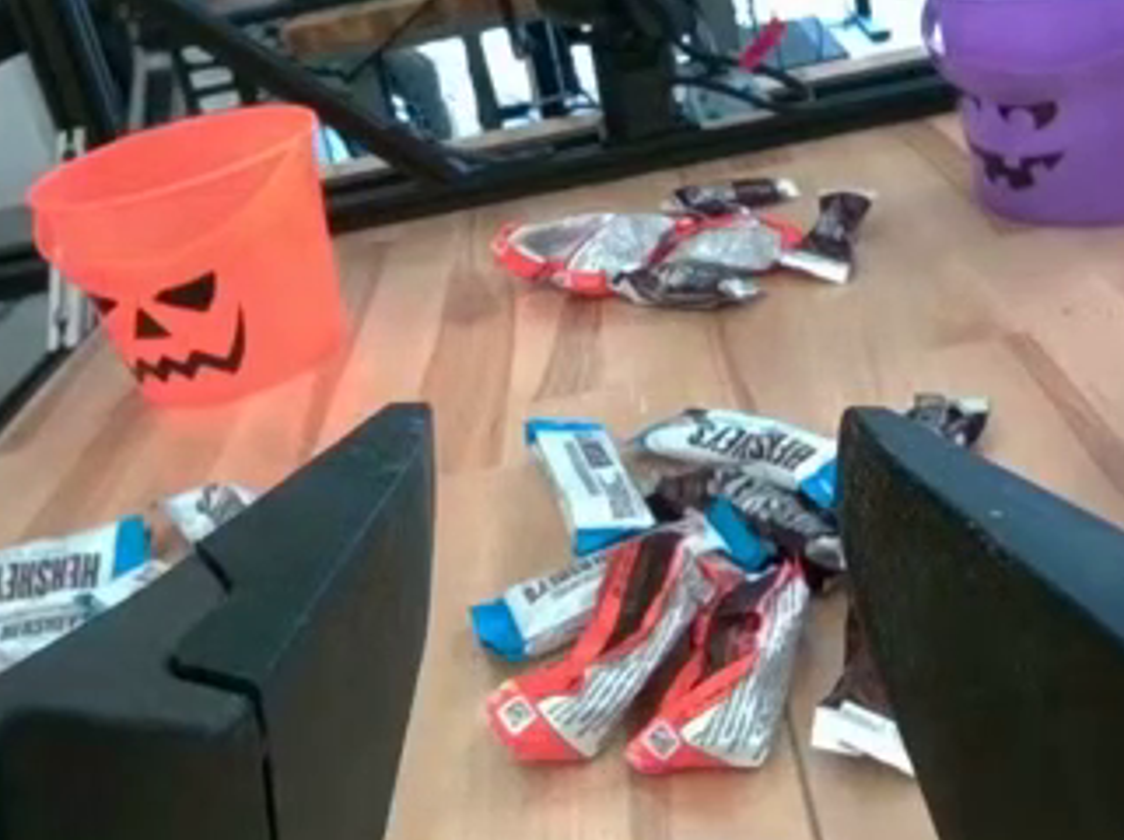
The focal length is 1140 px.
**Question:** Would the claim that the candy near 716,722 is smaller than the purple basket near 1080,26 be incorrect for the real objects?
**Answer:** no

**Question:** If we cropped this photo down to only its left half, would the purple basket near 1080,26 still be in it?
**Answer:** no

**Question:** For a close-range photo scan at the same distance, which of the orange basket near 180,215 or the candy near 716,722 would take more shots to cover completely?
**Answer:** the orange basket

